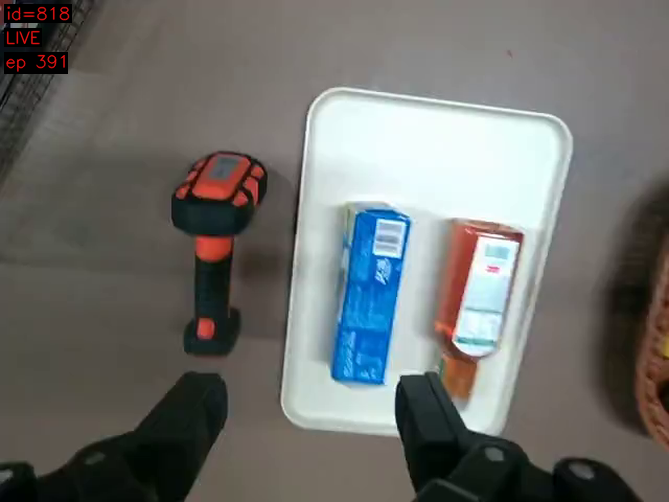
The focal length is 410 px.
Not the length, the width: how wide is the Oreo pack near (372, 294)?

5.4 centimetres

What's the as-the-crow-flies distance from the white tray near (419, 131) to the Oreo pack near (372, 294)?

17.0 centimetres

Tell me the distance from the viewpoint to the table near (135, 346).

46.2 centimetres

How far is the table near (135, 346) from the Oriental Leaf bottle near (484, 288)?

38.7 centimetres

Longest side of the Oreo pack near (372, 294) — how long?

18.0 centimetres

